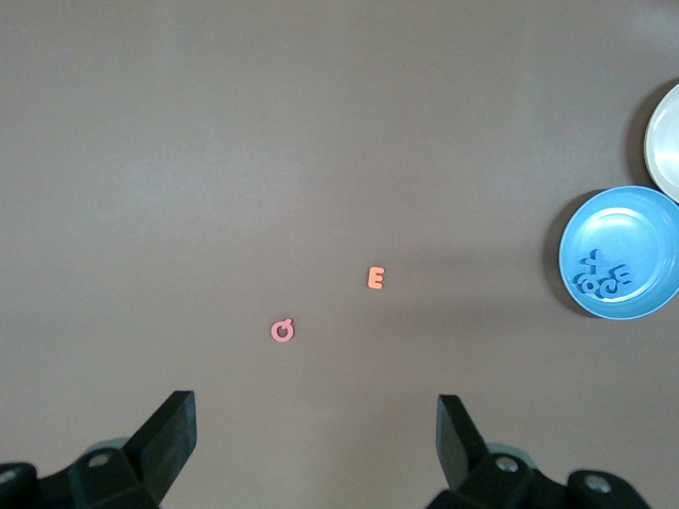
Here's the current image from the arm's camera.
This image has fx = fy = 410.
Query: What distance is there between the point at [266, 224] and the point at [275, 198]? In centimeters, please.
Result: ~4.0 centimeters
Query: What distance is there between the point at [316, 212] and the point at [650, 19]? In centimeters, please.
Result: ~55.7 centimeters
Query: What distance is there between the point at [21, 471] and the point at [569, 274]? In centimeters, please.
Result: ~67.0 centimeters
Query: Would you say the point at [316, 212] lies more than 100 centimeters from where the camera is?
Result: no
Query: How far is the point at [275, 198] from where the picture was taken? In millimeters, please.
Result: ~610 millimeters
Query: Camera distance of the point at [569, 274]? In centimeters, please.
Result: ~61.9 centimeters
